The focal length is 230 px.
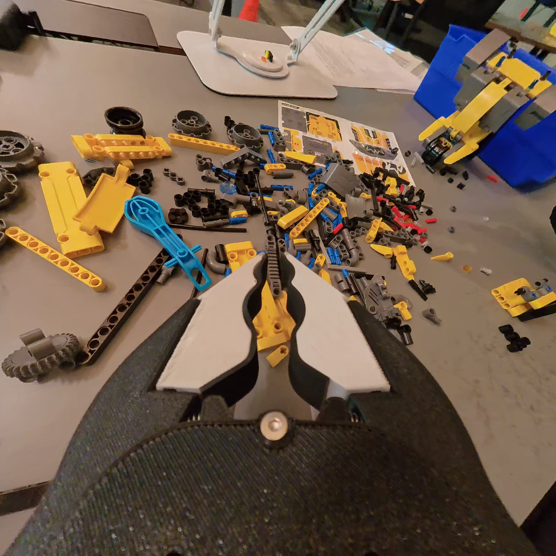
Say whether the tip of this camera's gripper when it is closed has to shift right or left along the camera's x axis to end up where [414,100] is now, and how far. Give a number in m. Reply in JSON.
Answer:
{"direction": "right", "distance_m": 0.276}

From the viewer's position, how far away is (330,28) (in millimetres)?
2978

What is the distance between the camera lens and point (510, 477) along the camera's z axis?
0.542 feet

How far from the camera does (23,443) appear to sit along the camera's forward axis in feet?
0.38

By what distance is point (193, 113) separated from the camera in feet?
0.82

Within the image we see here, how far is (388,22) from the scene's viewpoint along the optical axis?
1.68m

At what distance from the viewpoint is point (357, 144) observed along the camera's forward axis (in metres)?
0.33

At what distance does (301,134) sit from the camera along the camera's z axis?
30.9cm

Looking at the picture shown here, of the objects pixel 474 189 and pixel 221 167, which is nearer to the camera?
pixel 221 167

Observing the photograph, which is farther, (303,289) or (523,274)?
(523,274)

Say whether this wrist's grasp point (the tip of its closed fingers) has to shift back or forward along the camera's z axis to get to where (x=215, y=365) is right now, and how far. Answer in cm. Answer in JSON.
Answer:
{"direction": "back", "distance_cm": 8.3}

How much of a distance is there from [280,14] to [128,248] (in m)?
4.13

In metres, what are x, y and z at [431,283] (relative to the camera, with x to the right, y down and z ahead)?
(0.157, 0.005, 0.238)

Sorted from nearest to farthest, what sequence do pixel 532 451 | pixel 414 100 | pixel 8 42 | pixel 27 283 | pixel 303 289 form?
pixel 303 289 → pixel 27 283 → pixel 532 451 → pixel 8 42 → pixel 414 100

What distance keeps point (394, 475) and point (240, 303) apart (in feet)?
0.22

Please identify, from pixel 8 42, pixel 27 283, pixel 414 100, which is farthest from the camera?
pixel 414 100

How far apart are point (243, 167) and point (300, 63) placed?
1.033 ft

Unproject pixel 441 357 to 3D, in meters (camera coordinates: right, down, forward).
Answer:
(0.139, 0.068, 0.198)

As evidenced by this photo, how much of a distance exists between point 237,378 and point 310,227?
18.9 centimetres

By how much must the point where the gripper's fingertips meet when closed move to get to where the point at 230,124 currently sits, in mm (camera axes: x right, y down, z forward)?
(-55, -163, 116)

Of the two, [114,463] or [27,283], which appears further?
[27,283]

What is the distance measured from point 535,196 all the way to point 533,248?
0.16m

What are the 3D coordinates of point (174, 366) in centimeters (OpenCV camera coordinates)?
(-3.1, 2.6, 6.9)

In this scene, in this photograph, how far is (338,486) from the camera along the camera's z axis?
4.3 centimetres

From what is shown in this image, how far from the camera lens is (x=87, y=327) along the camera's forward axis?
0.14 m

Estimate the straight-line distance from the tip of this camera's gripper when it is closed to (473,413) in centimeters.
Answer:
19.6

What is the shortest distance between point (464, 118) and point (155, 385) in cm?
44.9
